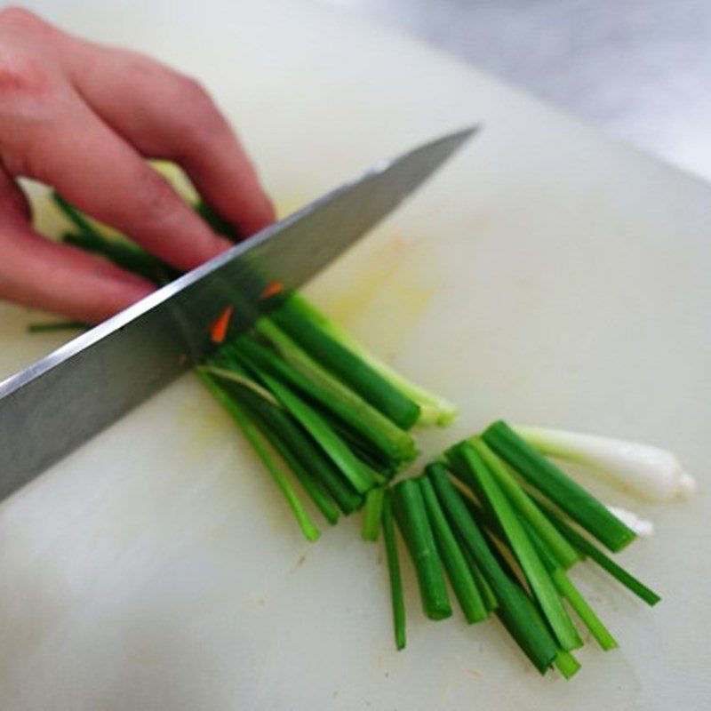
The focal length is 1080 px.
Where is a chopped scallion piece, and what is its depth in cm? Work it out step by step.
Location: (394, 571)
Endpoints: (387, 490), (403, 648)
Span in the image = sqrt((403 - 387)^2 + (648 - 490)^2) = 159 px
Actual span: about 3.5 cm
Depth = focal length * actual span / span in the image = 1080 * 3.5 / 159 = 23.8 cm
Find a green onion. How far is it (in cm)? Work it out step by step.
Location: (519, 543)
Endpoints: (462, 443), (576, 648)
Span in the image = sqrt((576 - 462)^2 + (648 - 443)^2) = 235 px
Actual span: about 5.1 cm
Depth = focal length * actual span / span in the image = 1080 * 5.1 / 235 = 23.4 cm
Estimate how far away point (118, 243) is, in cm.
28.6
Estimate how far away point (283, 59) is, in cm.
35.1
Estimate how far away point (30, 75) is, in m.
0.248
